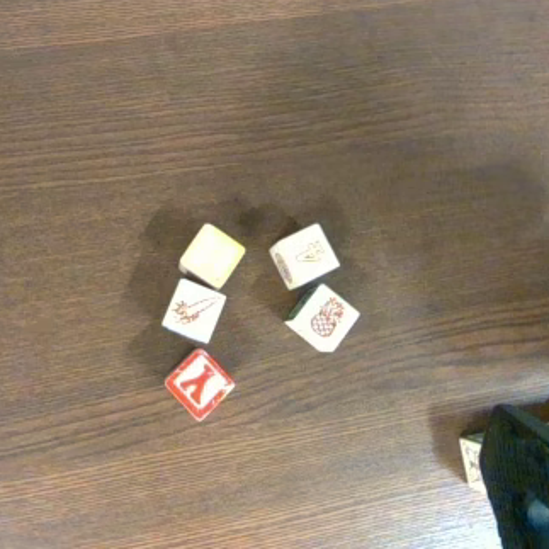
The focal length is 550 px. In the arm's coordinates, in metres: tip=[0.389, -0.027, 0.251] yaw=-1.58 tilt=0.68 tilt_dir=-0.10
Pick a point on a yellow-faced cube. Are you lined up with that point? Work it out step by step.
Yellow-faced cube: at (211, 257)
Spot straight below the gripper: (184, 389)
Error right in the image ≈ 0.015 m
Error up in the image ≈ 0.077 m
Image right, in the arm's axes = (cos(yaw), sin(yaw)) = (cos(-1.58), sin(-1.58)) = (-0.009, -1.000)
Image up, in the arm's axes = (-sin(yaw), cos(yaw)) = (1.000, -0.009)
Move = error right × image right + error up × image up = 0.015 × (-0.009, -1.000) + 0.077 × (1.000, -0.009) = (0.077, -0.016) m
New position = tip + move = (0.389, -0.027) + (0.077, -0.016) = (0.466, -0.043) m
Length of the move = √(0.077² + (-0.016)²) = 0.079 m
Lined up (within 0.02 m)? 0.079 ≥ 0.02, so no
